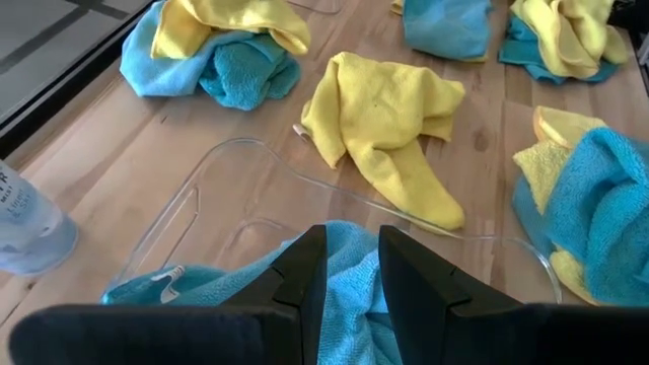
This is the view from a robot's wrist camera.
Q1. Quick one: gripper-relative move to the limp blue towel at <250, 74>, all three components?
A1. 3.8 inches left, 1.9 inches up and 11.3 inches forward, gripper frame.

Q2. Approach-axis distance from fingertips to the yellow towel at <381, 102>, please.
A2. Roughly 11.6 inches ahead of the tips.

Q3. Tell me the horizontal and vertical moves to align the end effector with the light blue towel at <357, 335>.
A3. Move 0.5 inches right and 4.9 inches down.

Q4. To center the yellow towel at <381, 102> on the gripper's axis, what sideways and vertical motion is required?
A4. 2.1 inches right and 0.6 inches up in the gripper's frame.

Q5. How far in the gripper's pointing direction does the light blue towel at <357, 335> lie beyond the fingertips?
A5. Roughly 3.4 inches.

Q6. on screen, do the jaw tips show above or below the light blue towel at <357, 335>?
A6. The jaw tips appear above the light blue towel at <357, 335> in the photo.

